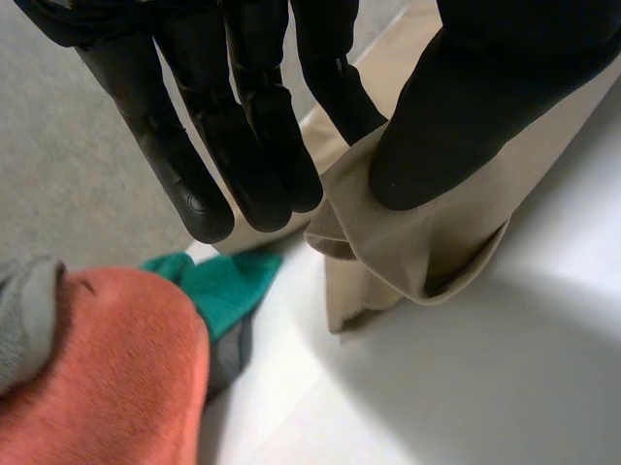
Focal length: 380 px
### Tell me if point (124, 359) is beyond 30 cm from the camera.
no

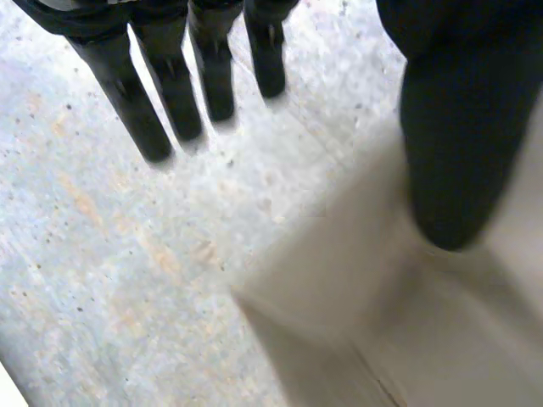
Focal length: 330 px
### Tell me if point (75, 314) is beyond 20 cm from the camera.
yes

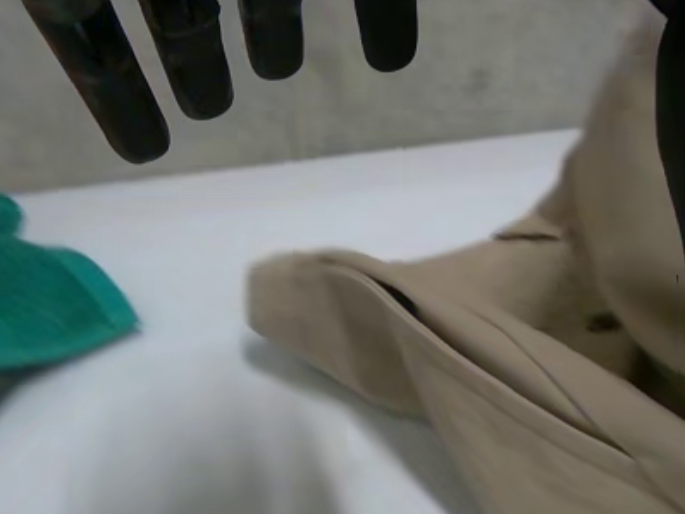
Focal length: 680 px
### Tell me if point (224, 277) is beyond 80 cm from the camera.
no

